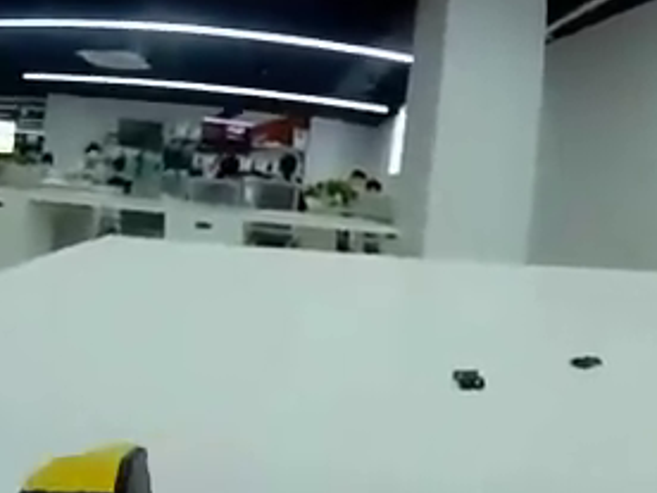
**Question:** More than 300 mm between the camera and the surface at column 551, row 325? Answer yes or no.
**Answer:** Yes

**Question:** More than 2000 mm between the camera and the surface at column 565, row 282? Answer yes or no.
**Answer:** No

**Question:** Please tell me the depth of the surface at column 29, row 384 as seen from the camera. I need it in millimetres. No need to be exact.
**Answer:** Around 276 mm

**Question:** Determine whether the surface at column 389, row 134 or the surface at column 322, row 317 is closer to the camera.
**Answer:** The surface at column 322, row 317

**Question:** what is distance of the surface at column 484, row 198 to the camera
I need it in millimetres. No need to be exact.
**Answer:** Around 2967 mm

